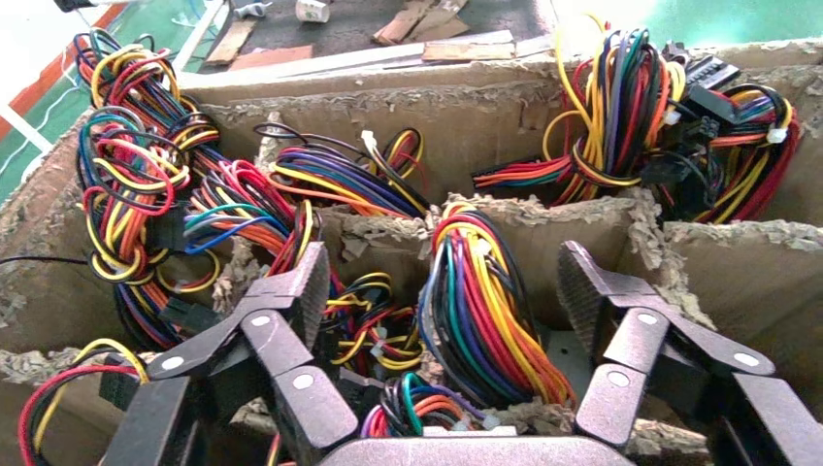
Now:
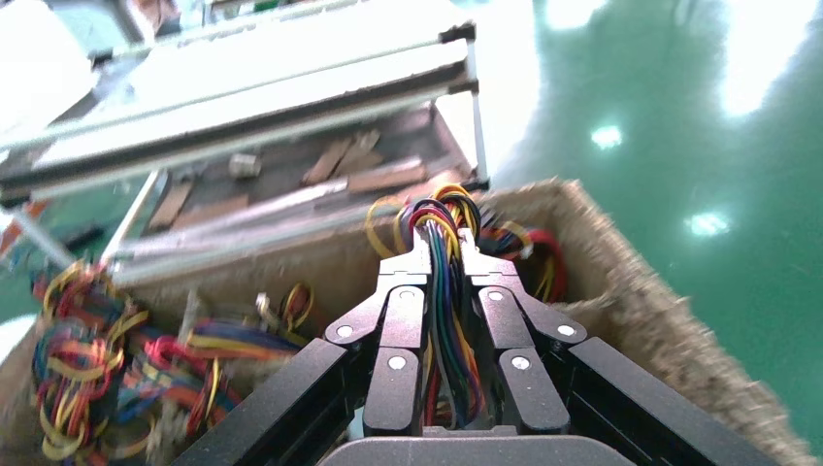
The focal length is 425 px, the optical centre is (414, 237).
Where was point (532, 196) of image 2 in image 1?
[777, 59]
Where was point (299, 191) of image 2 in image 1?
[369, 51]
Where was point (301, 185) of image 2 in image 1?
[371, 44]
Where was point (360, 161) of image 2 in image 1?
[441, 27]
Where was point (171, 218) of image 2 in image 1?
[230, 58]
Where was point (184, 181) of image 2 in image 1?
[246, 17]
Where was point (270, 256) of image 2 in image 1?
[380, 83]
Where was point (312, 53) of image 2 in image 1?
out of view
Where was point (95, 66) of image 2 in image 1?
out of view
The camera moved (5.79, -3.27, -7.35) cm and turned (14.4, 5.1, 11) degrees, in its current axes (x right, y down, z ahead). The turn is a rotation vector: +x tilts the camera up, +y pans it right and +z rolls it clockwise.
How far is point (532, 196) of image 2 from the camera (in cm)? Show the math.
In image 1: (777, 59)
Lens distortion: small
Without the rotation = (777, 59) rotated by (-14.4, -5.1, -11) degrees = (666, 129)
Disparity in x = 666 − 532 = 134 px
Pixels from centre = 666 − 414 = 252 px
Depth = (focal length × move right − pixels from centre × move ahead) ÷ disparity = (425 × 5.79 − 252 × (-7.35)) ÷ 134 = (2460.75 − (-1852.2)) ÷ 134 = 4312.95 ÷ 134 = 32.2 cm
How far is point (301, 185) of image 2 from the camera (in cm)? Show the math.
In image 1: (371, 44)
Lens distortion: small
Without the rotation = (371, 44) rotated by (-14.4, -5.1, -11) degrees = (313, 174)
Disparity in x = 313 − 301 = 12 px
Pixels from centre = 313 − 414 = -101 px
Depth = (focal length × move right − pixels from centre × move ahead) ÷ disparity = (425 × 5.79 − (-101) × (-7.35)) ÷ 12 = (2460.75 − 742.35) ÷ 12 = 1718.4 ÷ 12 = 143.2 cm
